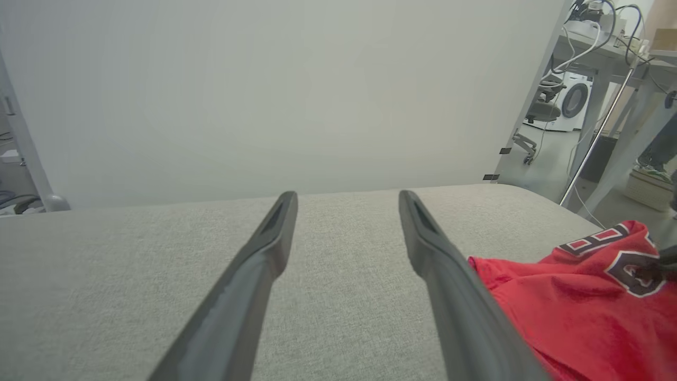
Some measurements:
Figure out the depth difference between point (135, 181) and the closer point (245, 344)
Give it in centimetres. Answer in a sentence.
The depth offset of point (135, 181) relative to point (245, 344) is 51.4 cm.
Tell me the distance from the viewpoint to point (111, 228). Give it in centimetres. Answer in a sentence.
Point (111, 228) appears at a camera distance of 31.2 cm.
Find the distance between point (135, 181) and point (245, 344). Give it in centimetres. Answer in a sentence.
In the real scene, point (135, 181) and point (245, 344) are separated by 67.7 cm, point to point.
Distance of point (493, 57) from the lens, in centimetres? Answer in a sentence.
Point (493, 57) appears at a camera distance of 63.9 cm.
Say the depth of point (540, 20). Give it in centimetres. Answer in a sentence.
Looking through the camera, point (540, 20) is about 61.9 cm away.
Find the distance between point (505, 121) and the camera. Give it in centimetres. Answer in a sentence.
From the viewpoint of this photo, point (505, 121) is 74.7 cm away.
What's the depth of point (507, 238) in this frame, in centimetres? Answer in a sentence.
The z-distance from the camera to point (507, 238) is 38.2 cm.
